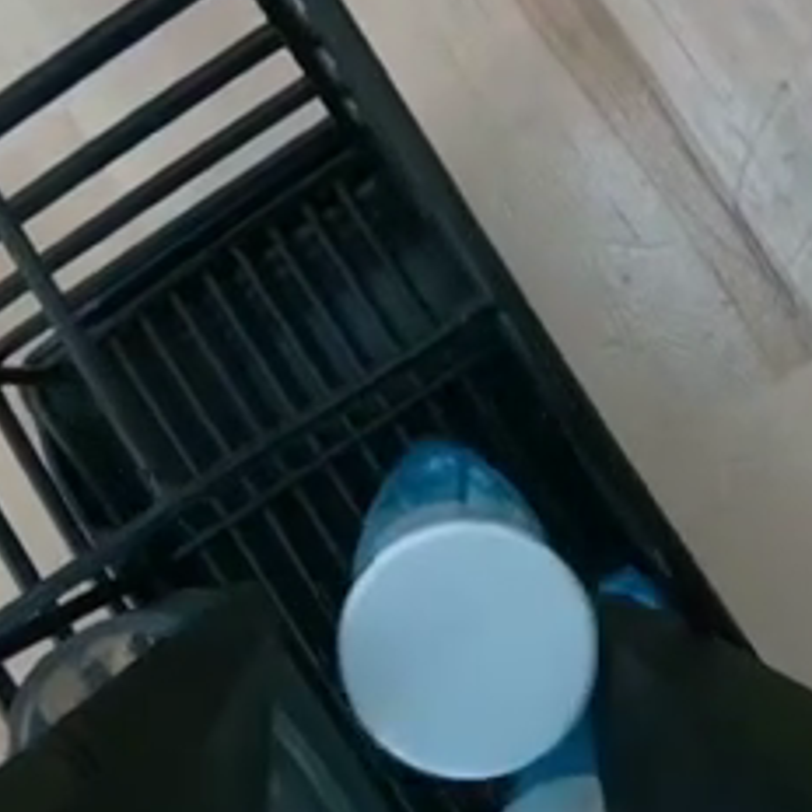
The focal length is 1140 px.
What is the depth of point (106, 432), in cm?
20.5
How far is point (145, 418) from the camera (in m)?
0.201
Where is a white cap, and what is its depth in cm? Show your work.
Location: (470, 631)
Opposite edges: (469, 523), (469, 778)
Apparent size = 778 - 523 = 255 px
Actual size: about 2.2 cm
Distance from the camera = focal length * actual size / apparent size = 1140 * 2.2 / 255 = 9.8 cm
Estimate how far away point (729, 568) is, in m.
0.194
